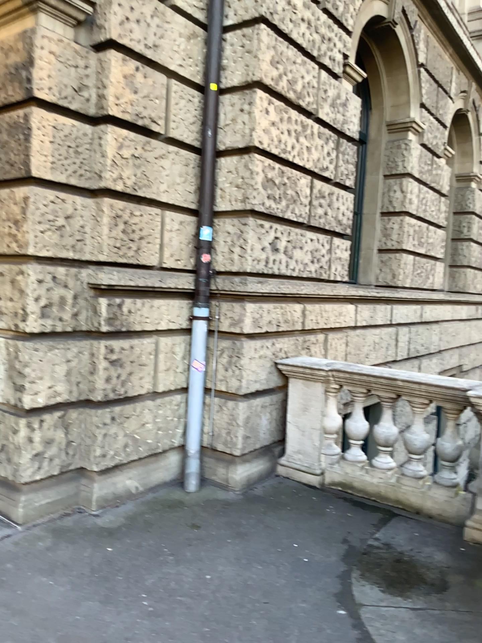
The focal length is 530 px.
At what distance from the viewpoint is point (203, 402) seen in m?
4.59

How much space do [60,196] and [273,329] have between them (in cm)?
214

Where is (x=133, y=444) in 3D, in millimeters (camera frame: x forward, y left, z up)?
(4152, 838, -1019)

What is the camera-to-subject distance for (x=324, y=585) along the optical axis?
305 centimetres

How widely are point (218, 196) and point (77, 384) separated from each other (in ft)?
6.10

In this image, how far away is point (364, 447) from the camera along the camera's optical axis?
4.49 m

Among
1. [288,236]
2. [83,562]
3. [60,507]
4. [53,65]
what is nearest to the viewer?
[83,562]

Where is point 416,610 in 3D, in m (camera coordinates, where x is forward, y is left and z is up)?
(2.85, -0.95, -1.59)

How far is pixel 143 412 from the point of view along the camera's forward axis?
4.22 meters

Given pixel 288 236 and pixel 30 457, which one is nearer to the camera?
pixel 30 457

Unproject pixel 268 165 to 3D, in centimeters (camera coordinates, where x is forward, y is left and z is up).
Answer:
(459, -25, 129)

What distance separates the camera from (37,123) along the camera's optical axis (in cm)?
352

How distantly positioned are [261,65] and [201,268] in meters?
1.76

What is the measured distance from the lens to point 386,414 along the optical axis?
14.3 ft

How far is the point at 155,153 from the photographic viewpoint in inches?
161

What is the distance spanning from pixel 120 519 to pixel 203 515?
1.93 ft

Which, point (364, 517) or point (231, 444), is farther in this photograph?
point (231, 444)

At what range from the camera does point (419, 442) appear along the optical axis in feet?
13.8

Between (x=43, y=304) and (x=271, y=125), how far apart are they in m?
2.43

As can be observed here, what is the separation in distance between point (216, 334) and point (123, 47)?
227cm

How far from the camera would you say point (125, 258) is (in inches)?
157

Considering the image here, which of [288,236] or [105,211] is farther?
[288,236]

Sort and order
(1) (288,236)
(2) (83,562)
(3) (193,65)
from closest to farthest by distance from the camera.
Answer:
(2) (83,562) < (3) (193,65) < (1) (288,236)
